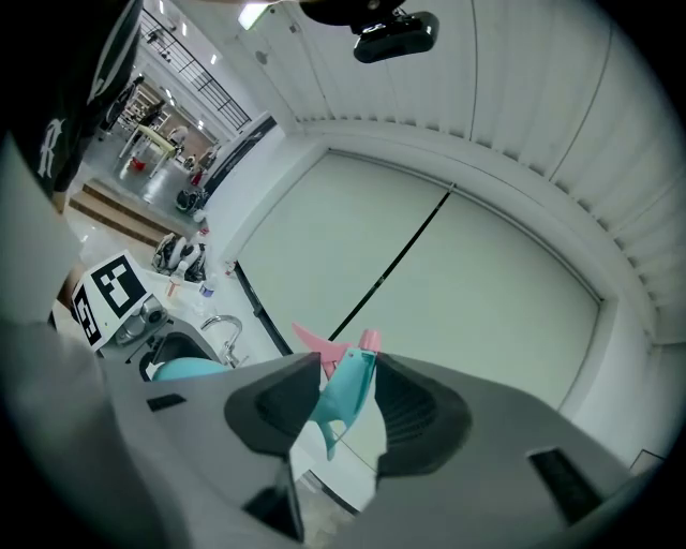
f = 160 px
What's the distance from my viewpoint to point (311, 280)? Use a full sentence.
Measured from the camera, point (311, 280) is 142.4 centimeters away.
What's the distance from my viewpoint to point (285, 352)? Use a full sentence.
Measured from the camera, point (285, 352) is 132.7 centimeters away.
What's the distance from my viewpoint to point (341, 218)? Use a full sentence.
Measured from the camera, point (341, 218) is 149.9 centimeters away.
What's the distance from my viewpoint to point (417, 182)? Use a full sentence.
Measured from the camera, point (417, 182) is 130.4 centimeters away.
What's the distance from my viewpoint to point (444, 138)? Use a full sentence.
Measured from the camera, point (444, 138) is 101.2 centimeters away.
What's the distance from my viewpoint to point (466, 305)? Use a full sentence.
Measured from the camera, point (466, 305) is 90.4 centimeters away.
